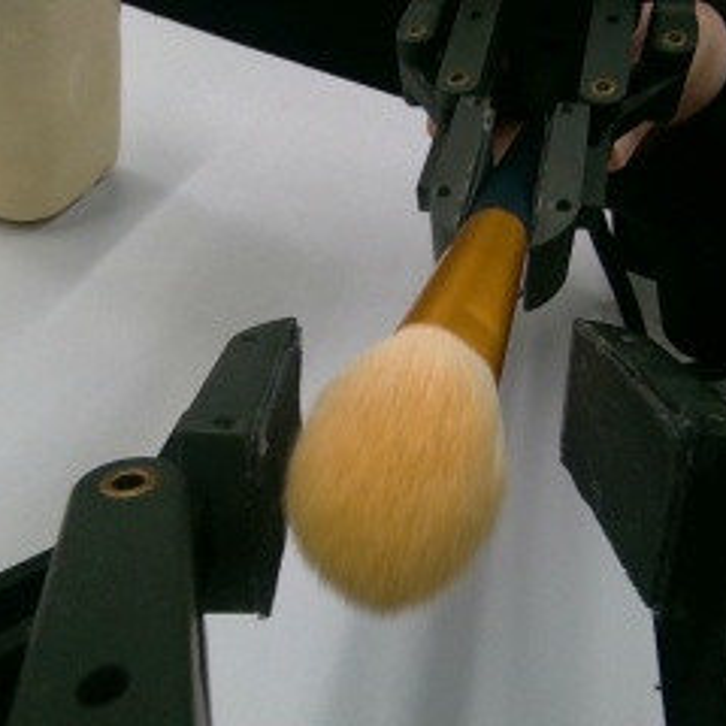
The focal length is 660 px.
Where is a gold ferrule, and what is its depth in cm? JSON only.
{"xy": [464, 304], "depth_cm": 9.0}
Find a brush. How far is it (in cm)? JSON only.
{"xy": [397, 461], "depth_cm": 6.4}
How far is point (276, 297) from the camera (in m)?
0.308
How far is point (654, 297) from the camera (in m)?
0.377
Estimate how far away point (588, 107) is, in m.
0.137
